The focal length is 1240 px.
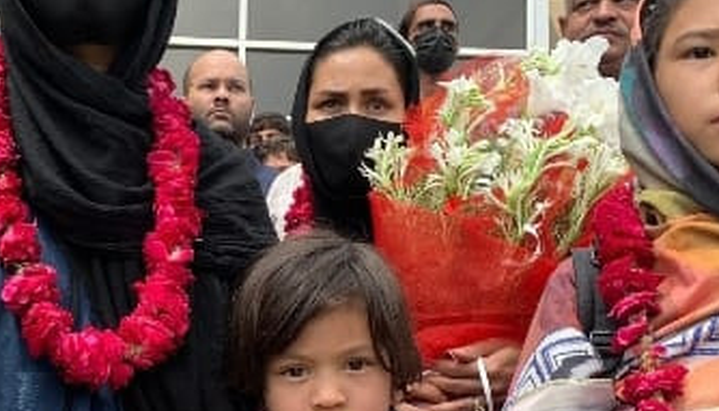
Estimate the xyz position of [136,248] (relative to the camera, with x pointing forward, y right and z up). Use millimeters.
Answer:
(2026, -368, -71)

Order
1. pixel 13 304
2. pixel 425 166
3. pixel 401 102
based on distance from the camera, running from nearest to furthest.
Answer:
pixel 13 304, pixel 425 166, pixel 401 102

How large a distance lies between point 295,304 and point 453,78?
94 cm

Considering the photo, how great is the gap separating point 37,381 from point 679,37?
1.23m

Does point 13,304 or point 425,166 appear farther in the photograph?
point 425,166

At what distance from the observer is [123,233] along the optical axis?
2.01 m

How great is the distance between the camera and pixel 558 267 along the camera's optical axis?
225 cm

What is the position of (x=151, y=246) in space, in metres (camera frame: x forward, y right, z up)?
(2.00, -0.34, -0.07)

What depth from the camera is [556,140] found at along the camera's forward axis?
237cm

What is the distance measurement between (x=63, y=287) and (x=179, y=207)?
9.3 inches

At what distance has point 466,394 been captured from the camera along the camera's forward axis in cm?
226

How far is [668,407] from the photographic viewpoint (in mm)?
1959

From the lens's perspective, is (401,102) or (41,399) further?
(401,102)

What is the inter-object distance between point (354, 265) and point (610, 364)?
0.44 m

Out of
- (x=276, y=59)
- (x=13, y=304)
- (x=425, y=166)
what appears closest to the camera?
(x=13, y=304)

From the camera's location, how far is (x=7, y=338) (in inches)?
73.8

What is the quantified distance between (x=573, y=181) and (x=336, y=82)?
2.19ft

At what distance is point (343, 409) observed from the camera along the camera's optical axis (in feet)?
6.56

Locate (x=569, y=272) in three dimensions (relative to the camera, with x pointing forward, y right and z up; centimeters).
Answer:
(219, 36, -12)

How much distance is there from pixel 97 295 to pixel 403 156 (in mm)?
731

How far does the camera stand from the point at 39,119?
6.68 ft

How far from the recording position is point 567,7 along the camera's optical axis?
169 inches

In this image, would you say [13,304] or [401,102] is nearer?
[13,304]
